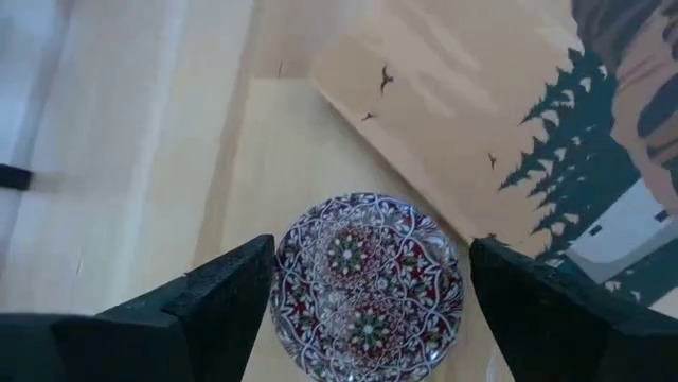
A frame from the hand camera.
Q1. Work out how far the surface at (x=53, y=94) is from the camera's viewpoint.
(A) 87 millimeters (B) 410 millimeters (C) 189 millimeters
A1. C

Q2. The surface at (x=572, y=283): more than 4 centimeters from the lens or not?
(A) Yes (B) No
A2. A

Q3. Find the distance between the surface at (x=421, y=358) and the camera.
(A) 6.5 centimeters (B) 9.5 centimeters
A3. B

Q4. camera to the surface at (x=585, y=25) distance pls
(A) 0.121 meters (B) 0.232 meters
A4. A

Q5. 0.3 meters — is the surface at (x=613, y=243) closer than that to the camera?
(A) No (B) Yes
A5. B

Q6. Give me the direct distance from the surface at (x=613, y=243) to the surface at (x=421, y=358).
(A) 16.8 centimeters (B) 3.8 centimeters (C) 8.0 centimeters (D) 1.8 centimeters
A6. C

